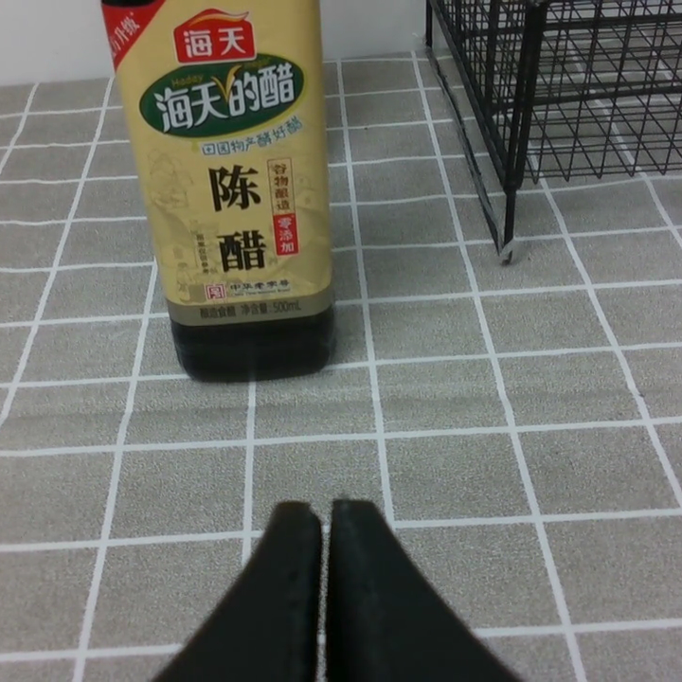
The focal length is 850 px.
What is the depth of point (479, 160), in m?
0.451
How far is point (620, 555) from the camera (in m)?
0.267
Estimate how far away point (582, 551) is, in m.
0.269
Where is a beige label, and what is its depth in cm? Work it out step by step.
Location: (219, 62)
Edges: (137, 165), (326, 153)
Span in the image = √((326 − 137)² + (165 − 153)²) = 189 px
Real span ≈ 6.1 cm
Depth = focal length × real span / span in the image = 850 × 6.1 / 189 = 27.4 cm
